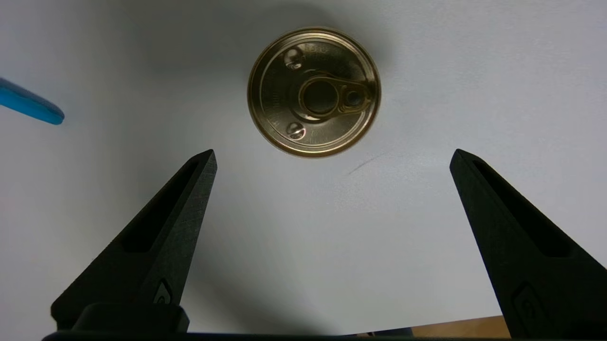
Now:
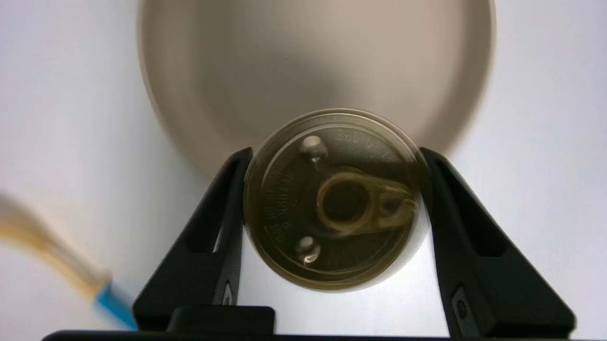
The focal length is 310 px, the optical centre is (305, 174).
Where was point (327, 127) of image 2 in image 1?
moved
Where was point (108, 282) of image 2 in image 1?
out of view
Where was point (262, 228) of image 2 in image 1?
moved
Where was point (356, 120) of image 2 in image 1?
moved
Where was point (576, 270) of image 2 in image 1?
out of view
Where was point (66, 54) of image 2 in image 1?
out of view
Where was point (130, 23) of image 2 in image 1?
out of view
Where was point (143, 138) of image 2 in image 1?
out of view
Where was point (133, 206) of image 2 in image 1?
out of view
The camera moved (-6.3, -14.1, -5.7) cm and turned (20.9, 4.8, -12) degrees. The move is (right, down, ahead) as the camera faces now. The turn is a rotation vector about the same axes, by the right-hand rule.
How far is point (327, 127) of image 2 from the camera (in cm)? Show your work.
Match in image 1: it moved, so can't triangulate
Depth ≈ 11.5 cm
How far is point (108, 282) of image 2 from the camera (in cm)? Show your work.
Match in image 1: out of view, so can't triangulate
Depth ≈ 23.8 cm
